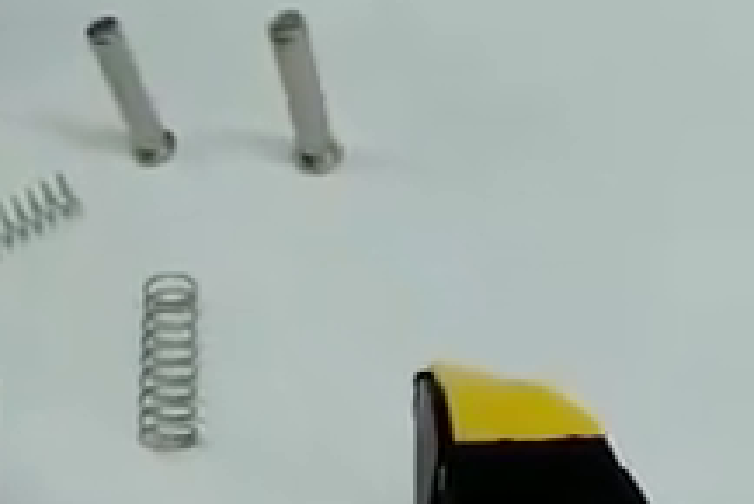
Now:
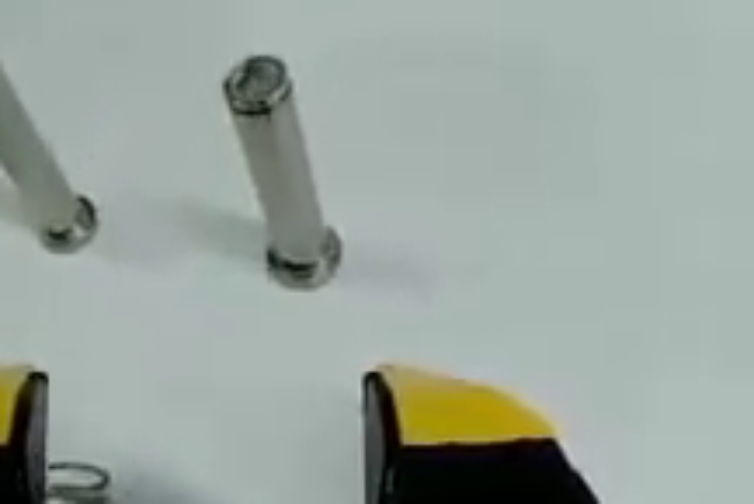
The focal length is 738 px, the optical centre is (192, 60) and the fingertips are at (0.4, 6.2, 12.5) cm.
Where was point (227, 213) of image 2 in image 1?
[272, 136]
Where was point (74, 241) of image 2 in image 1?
[159, 158]
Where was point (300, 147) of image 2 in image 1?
[312, 71]
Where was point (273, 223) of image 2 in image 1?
[297, 131]
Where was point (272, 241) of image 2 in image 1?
[297, 144]
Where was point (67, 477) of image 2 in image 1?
[162, 285]
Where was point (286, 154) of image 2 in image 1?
[306, 74]
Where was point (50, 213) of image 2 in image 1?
[143, 138]
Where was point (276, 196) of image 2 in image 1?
[300, 104]
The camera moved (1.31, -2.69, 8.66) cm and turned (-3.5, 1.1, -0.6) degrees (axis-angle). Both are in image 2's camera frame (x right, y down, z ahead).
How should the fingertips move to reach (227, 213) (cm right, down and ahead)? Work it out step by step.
In image 1: (272, 136)
Lens distortion: small
Corrected for the turn = (272, 136) rotated by (3.5, -1.1, 0.6) degrees = (257, 91)
Shift in y = 91 - 213 = -122 px
Pixels from centre = 91 - 60 = 31 px
Depth = (focal length * move down - pixels from centre * move ahead) / shift = (738 * (-2.69) - 31 * 8.66) / (-122) = (-1985.22 - 268.46) / (-122) = -2253.68 / (-122) = 18.5 cm
Right of the camera = (x - centre x) * depth / focal length = (227 - 192) * 18.5 / 738 = 0.9 cm
Down from the camera = (y - centre y) * depth / focal length = (213 - 60) * 18.5 / 738 = 3.8 cm
Offset = (right, down, depth) - fingertips = (0.9, 3.8, 18.5) - (0.4, 6.2, 12.5) = (0.5, -2.4, 6.0) cm
If I closed now, would that point be between the fingertips? no
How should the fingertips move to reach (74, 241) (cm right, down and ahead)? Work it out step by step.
In image 1: (159, 158)
Lens distortion: small
Corrected for the turn = (159, 158) rotated by (3.5, -1.1, 0.6) degrees = (144, 112)
Shift in y = 112 - 241 = -129 px
Pixels from centre = 112 - 60 = 52 px
Depth = (focal length * move down - pixels from centre * move ahead) / shift = (738 * (-2.69) - 52 * 8.66) / (-129) = (-1985.22 - 450.32) / (-129) = -2435.54 / (-129) = 18.9 cm
Right of the camera ~ -3.1 cm
Down from the camera ~ 4.8 cm
Offset = (right, down, depth) - fingertips = (-3.1, 4.8, 18.9) - (0.4, 6.2, 12.5) = (-3.5, -1.4, 6.4) cm
If I closed now, would that point be between the fingertips? no
